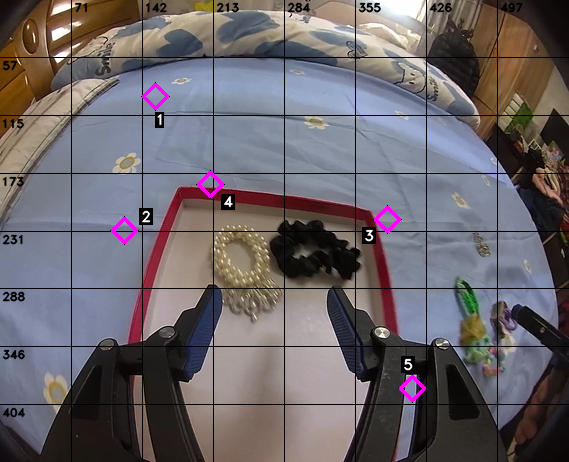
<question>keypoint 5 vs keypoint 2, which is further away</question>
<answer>keypoint 2</answer>
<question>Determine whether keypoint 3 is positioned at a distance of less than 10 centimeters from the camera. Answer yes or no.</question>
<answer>no</answer>
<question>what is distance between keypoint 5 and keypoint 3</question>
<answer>about 21.0 centimeters</answer>
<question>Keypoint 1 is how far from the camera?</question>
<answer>about 36.1 centimeters</answer>
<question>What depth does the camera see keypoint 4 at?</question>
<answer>about 25.2 centimeters</answer>
